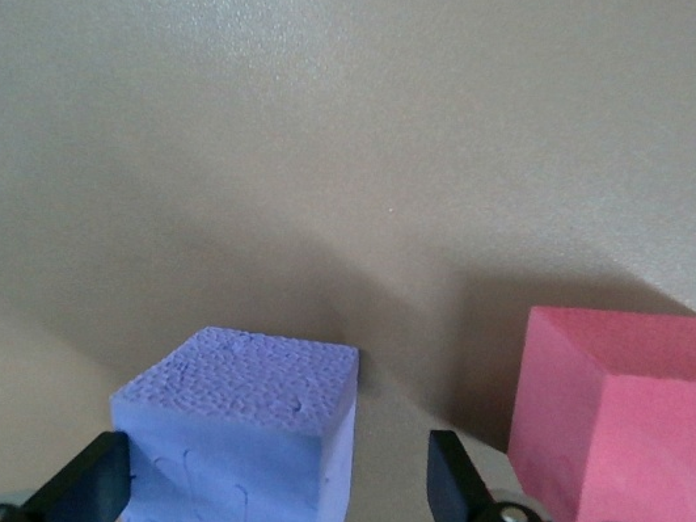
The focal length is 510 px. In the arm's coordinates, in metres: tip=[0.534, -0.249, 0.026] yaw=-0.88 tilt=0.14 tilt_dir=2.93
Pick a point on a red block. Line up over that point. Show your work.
Red block: at (618, 441)
Where the gripper would land: (280, 454)
Gap right in the picture: about 0.089 m
Gap up in the picture: about 0.023 m
Picture right, in the arm's axes = (cos(yaw), sin(yaw)) = (cos(-0.88), sin(-0.88)) = (0.637, -0.771)
Picture up, in the arm's axes = (-sin(yaw), cos(yaw)) = (0.771, 0.637)
Move = gap right * picture right + gap up * picture up = 0.089 * (0.637, -0.771) + 0.023 * (0.771, 0.637) = (0.074, -0.054) m
New position = tip + move = (0.534, -0.249) + (0.074, -0.054) = (0.608, -0.303) m
Length of the move = sqrt(0.074^2 + (-0.054)^2) = 0.092 m
Lined up before moving (within 0.02 m)? 0.092 >= 0.02, so no
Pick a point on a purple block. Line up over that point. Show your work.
Purple block: at (239, 424)
Where the gripper would land: (280, 454)
Gap right in the picture: about -0.005 m
Gap up in the picture: about 0.026 m
Picture right, in the arm's axes = (cos(yaw), sin(yaw)) = (cos(-0.88), sin(-0.88)) = (0.637, -0.771)
Picture up, in the arm's axes = (-sin(yaw), cos(yaw)) = (0.771, 0.637)
Move = gap right * picture right + gap up * picture up = -0.005 * (0.637, -0.771) + 0.026 * (0.771, 0.637) = (0.017, 0.020) m
New position = tip + move = (0.534, -0.249) + (0.017, 0.020) = (0.551, -0.229) m
Length of the move = sqrt(0.017^2 + 0.020^2) = 0.026 m
Lined up before moving (within 0.02 m)? 0.026 >= 0.02, so no
